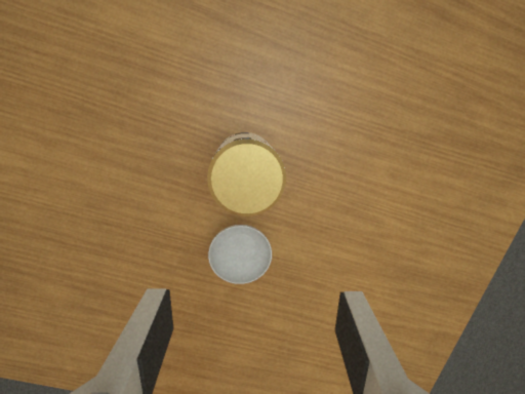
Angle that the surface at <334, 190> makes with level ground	0°
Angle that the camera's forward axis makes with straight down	16°
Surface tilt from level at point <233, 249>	0°
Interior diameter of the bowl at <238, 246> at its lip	3.1 inches
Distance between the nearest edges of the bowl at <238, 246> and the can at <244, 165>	1.5 inches
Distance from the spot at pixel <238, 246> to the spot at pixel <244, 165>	6.6 inches
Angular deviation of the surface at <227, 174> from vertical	90°
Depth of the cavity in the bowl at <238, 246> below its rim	0.9 inches
